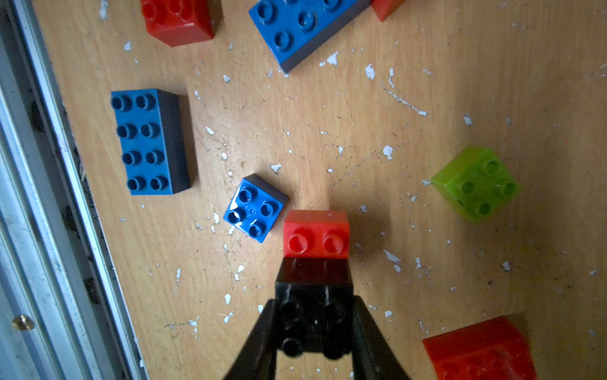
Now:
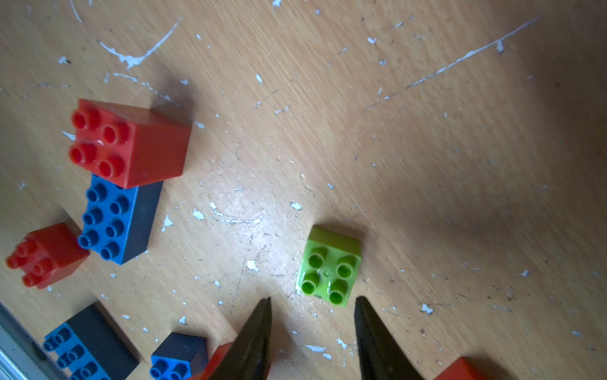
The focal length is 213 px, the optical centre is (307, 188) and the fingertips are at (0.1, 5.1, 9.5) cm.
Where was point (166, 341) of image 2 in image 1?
[248, 178]
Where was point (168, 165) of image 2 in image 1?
out of view
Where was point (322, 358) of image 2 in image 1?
[391, 268]
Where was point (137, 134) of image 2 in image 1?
out of view
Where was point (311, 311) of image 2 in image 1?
[412, 221]
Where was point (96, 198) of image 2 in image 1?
out of view
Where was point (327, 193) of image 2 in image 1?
[501, 125]
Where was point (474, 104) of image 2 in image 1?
out of view
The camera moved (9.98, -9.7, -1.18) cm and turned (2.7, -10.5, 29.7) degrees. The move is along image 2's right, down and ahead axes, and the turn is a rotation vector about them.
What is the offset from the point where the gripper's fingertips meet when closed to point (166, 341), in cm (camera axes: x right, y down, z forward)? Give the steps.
In image 1: (248, 178)
Lens distortion: small
With the camera's turn undone = (248, 178) rotated by (-2.7, 10.5, -29.7) degrees = (292, 208)
Shift in y = 208 - 341 = -133 px
Pixels from centre = 208 - 188 = 20 px
Depth = (focal length × move down - pixels from centre × move ahead) / shift = (213 × (-9.7) - 20 × (-1.18)) / (-133) = (-2066.1 - (-23.6)) / (-133) = -2042.5 / (-133) = 15.4 cm
Right of the camera ≈ -10.2 cm
Down from the camera ≈ 10.3 cm
Offset = (right, down, depth) - fingertips = (-10.2, 10.3, 15.4) - (0.1, 5.1, 9.5) = (-10.3, 5.2, 5.9) cm
Would closing now pinch that exact spot? no
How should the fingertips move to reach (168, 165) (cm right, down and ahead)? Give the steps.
In image 1: out of view, so can't triangulate
Depth ≈ 12.5 cm
Right of the camera = (x - centre x) × depth / focal length = (168 - 307) × 12.5 / 213 = -8.2 cm
Down from the camera = (y - centre y) × depth / focal length = (165 - 188) × 12.5 / 213 = -1.3 cm
Offset = (right, down, depth) - fingertips = (-8.2, -1.3, 12.5) - (0.1, 5.1, 9.5) = (-8.3, -6.4, 3.0) cm
Would closing now pinch that exact spot? no
